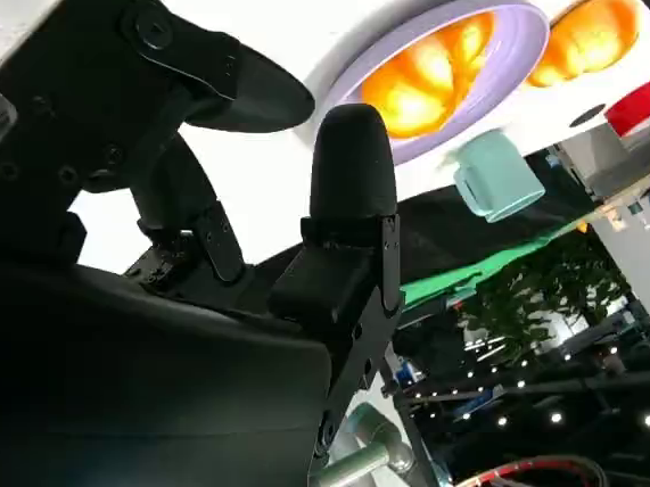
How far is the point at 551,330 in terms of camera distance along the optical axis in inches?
155.83

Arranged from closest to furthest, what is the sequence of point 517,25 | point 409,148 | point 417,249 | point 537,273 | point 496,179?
point 517,25
point 409,148
point 496,179
point 417,249
point 537,273

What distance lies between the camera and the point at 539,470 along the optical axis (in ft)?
13.366

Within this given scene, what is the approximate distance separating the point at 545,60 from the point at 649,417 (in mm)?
4328

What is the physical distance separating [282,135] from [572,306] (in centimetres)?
405.2

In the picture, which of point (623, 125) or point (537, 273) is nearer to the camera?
point (623, 125)

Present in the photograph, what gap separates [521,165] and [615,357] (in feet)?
13.160

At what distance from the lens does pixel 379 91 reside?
28.3cm

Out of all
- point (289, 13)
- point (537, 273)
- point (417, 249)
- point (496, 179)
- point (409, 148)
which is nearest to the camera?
point (289, 13)

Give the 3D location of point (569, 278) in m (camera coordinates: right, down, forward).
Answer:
(2.049, 0.292, 3.655)

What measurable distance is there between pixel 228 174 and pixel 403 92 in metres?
0.149

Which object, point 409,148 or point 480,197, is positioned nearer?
point 409,148

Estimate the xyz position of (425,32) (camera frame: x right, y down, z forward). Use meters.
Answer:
(0.055, -0.117, 0.242)

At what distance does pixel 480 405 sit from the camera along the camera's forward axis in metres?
4.571

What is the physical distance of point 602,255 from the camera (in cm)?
341.6

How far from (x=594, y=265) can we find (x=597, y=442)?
163.8 centimetres

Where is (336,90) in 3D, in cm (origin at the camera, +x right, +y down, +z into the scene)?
(0.7, -9.5, 27.6)

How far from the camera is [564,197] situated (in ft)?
3.716

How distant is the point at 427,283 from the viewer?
1.004 meters

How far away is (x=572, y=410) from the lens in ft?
13.138

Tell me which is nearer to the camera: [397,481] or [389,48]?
[389,48]

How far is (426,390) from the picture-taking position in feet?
14.418

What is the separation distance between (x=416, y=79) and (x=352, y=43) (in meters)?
0.044
